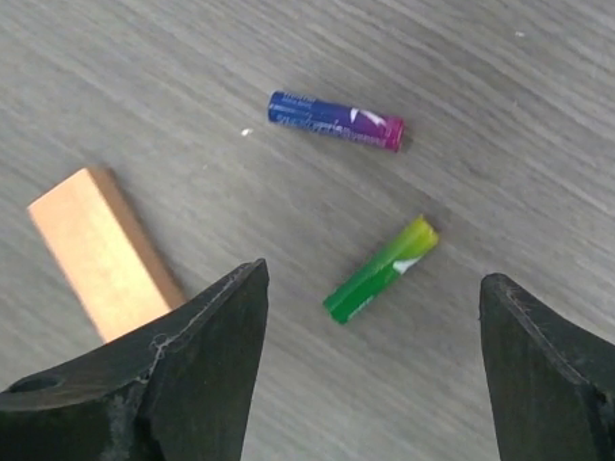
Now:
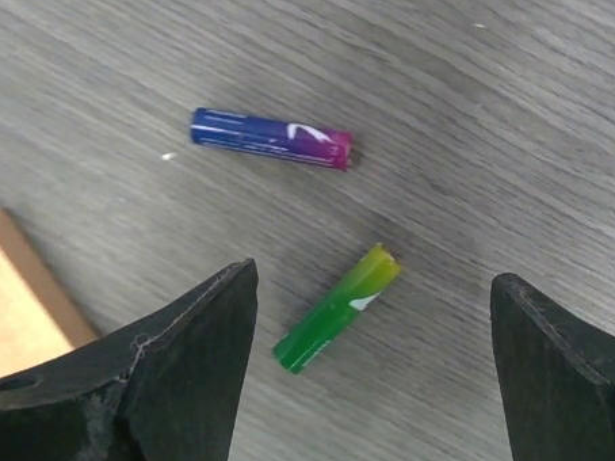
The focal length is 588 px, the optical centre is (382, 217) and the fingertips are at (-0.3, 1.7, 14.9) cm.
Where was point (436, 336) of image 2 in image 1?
[466, 303]
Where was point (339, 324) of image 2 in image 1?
[381, 284]
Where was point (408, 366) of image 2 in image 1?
[439, 327]
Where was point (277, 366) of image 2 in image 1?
[325, 318]
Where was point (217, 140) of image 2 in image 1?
[289, 119]
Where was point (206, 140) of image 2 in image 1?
[280, 118]
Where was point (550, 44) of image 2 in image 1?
[580, 52]
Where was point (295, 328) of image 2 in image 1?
[342, 286]
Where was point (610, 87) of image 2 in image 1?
out of view
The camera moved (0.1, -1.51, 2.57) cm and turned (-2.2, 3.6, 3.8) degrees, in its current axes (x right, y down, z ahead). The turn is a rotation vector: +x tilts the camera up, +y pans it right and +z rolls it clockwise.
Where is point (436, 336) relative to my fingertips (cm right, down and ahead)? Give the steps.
In image 1: (466, 303)
Lens distortion: small
With the camera's turn undone = (466, 303) rotated by (2.2, -3.6, -3.8) degrees = (433, 275)
Parallax in y = 275 − 336 = -61 px
Pixels from centre = 275 − 217 = 58 px
Depth = (focal length × move down − pixels from centre × move ahead) ÷ parallax = (588 × (-1.51) − 58 × 2.57) ÷ (-61) = (-887.88 − 149.06) ÷ (-61) = -1036.94 ÷ (-61) = 17.0 cm
Right of the camera = (x − centre x) × depth ÷ focal length = (436 − 382) × 17.0 ÷ 588 = 1.6 cm
Down from the camera = (y − centre y) × depth ÷ focal length = (336 − 217) × 17.0 ÷ 588 = 3.4 cm
Offset = (right, down, depth) − fingertips = (1.6, 3.4, 17.0) − (-0.3, 1.7, 14.9) = (1.9, 1.7, 2.1) cm
Is that point where the fingertips would close? no
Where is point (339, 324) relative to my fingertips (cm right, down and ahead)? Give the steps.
In image 1: (381, 284)
Lens distortion: small
With the camera's turn undone = (381, 284) rotated by (2.2, -3.6, -3.8) degrees = (348, 262)
Parallax in y = 262 − 324 = -62 px
Pixels from centre = 262 − 217 = 45 px
Depth = (focal length × move down − pixels from centre × move ahead) ÷ parallax = (588 × (-1.51) − 45 × 2.57) ÷ (-62) = (-887.88 − 115.65) ÷ (-62) = -1003.53 ÷ (-62) = 16.2 cm
Right of the camera = (x − centre x) × depth ÷ focal length = (339 − 382) × 16.2 ÷ 588 = -1.2 cm
Down from the camera = (y − centre y) × depth ÷ focal length = (324 − 217) × 16.2 ÷ 588 = 2.9 cm
Offset = (right, down, depth) − fingertips = (-1.2, 2.9, 16.2) − (-0.3, 1.7, 14.9) = (-0.9, 1.2, 1.3) cm
Is that point where the fingertips would close? maybe
